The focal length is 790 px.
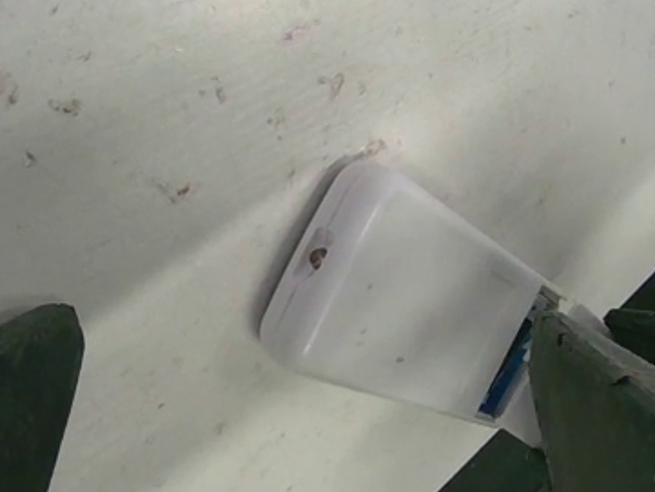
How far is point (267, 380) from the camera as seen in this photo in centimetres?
20.2

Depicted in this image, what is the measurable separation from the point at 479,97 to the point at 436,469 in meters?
0.141

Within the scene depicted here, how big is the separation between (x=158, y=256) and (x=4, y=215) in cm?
3.5

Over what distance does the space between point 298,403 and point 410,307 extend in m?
0.041

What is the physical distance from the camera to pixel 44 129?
0.444 ft

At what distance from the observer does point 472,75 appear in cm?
21.7

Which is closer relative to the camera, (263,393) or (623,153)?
(263,393)

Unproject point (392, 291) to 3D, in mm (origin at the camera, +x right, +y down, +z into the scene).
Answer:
(16, 11, 197)

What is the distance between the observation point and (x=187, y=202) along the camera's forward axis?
163mm

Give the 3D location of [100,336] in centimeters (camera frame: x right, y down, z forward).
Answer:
(-4.6, 1.8, 16.0)

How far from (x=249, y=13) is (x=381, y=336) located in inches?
3.49

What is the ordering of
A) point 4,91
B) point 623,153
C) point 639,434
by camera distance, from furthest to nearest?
point 623,153, point 4,91, point 639,434

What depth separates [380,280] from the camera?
0.630 ft

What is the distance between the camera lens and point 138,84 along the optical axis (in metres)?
0.145

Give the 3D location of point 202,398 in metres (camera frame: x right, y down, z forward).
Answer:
(-0.030, 0.036, 0.188)

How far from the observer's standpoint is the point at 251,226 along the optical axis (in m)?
0.179

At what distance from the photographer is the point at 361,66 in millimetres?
185

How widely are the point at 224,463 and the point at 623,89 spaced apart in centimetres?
19.4

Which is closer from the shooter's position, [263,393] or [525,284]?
[263,393]

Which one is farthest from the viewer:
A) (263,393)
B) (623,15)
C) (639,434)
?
(623,15)

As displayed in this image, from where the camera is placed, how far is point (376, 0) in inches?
7.08

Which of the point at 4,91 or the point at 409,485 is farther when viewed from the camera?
the point at 409,485

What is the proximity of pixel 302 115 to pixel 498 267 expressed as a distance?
85mm
